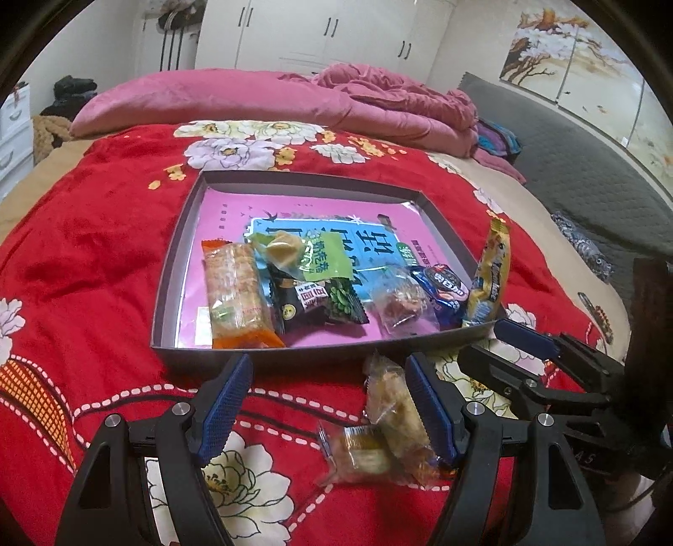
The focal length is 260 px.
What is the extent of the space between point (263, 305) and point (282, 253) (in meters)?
0.05

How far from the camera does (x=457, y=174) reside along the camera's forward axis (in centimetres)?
52.2

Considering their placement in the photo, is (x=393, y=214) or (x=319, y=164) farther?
(x=319, y=164)

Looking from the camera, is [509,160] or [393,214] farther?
[509,160]

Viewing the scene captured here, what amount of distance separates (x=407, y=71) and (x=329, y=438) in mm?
3103

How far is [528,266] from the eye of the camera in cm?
34.6

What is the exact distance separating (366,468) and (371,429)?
0.087ft

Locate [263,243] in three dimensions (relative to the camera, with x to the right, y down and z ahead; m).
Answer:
(-0.054, -0.036, 0.202)

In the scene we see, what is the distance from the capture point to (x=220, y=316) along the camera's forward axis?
155 mm

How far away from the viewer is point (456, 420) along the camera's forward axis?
0.222 feet

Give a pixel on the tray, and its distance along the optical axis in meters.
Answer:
(177,269), 0.183 meters

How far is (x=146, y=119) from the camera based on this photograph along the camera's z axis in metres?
0.39

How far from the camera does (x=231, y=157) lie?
33.5 centimetres

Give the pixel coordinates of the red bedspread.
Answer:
(84, 252)

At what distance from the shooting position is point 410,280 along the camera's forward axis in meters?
0.20

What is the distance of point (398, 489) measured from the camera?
12.5cm

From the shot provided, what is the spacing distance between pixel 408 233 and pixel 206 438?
1.006ft

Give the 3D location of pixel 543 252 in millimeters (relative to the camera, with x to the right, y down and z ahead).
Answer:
(512, -87, 468)

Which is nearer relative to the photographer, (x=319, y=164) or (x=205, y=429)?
(x=205, y=429)
